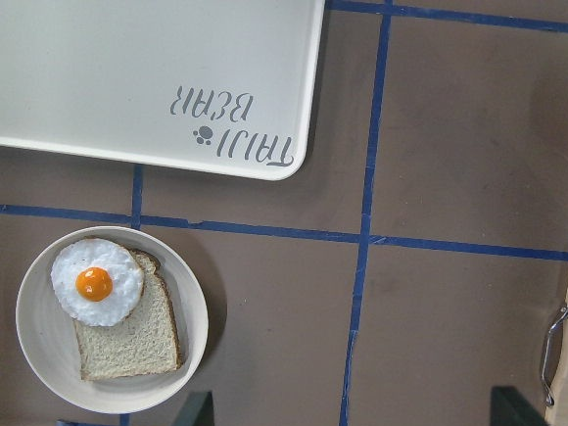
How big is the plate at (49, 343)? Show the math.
Actual span ≈ 19.7 cm
Opposite edges: (16, 319), (208, 319)
Apparent span = 208 - 16 = 192 px
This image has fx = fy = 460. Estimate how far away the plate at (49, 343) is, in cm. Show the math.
Depth = focal length * actual span / apparent span = 460 * 19.7 / 192 = 47.2 cm
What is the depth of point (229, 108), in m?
0.47
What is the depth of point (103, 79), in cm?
46.8
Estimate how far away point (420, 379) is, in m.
0.51
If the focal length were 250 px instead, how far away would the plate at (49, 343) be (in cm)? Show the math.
Depth = focal length * actual span / apparent span = 250 * 19.7 / 192 = 25.7 cm
